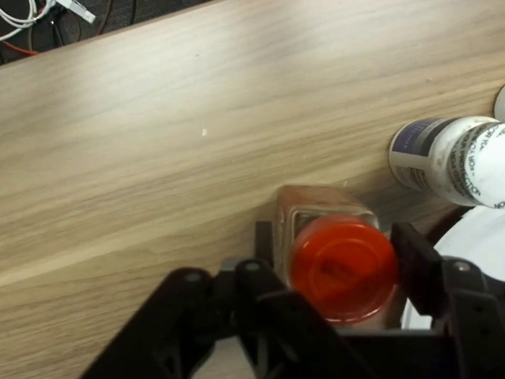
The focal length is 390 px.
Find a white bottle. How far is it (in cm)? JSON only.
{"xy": [472, 159], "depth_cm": 17.3}
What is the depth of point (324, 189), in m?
0.239
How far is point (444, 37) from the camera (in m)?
0.246
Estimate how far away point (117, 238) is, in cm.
25.6
